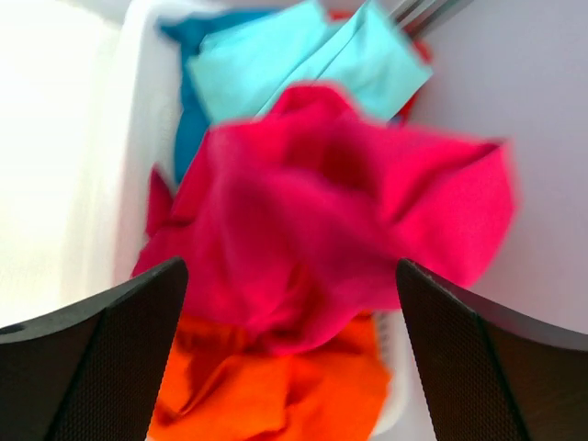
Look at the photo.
Please tell me the depth of the white basket at x=140, y=121 as seen from the camera.
=> 27.8cm
What's the sideways correction so the jaws line up with the white basket at x=140, y=121?
=> Left: 11.9cm
Is the cloth at x=292, y=218 within a radius of 1cm around the gripper fingertips? (yes/no)
=> No
